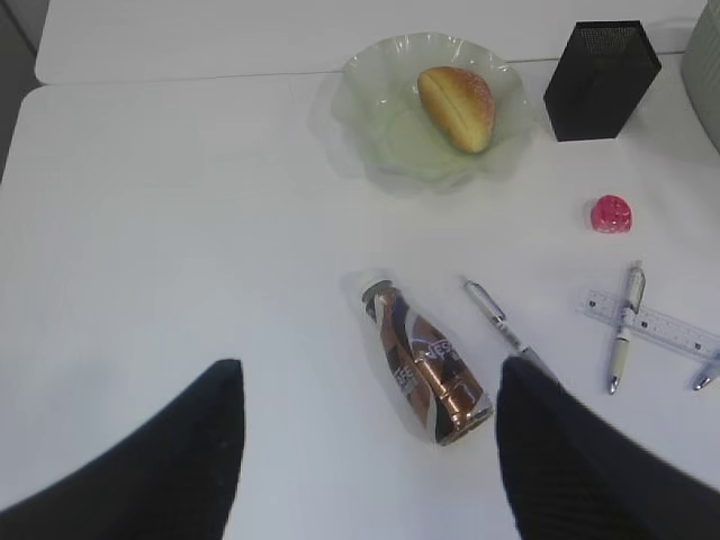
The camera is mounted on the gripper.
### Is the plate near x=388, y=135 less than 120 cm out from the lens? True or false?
True.

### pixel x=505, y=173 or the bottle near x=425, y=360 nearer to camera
The bottle near x=425, y=360.

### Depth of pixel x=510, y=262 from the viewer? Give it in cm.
56.4 cm.

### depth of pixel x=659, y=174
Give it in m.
0.624 m.

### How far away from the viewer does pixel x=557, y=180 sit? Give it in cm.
61.7 cm.

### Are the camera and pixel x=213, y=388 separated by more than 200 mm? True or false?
False.

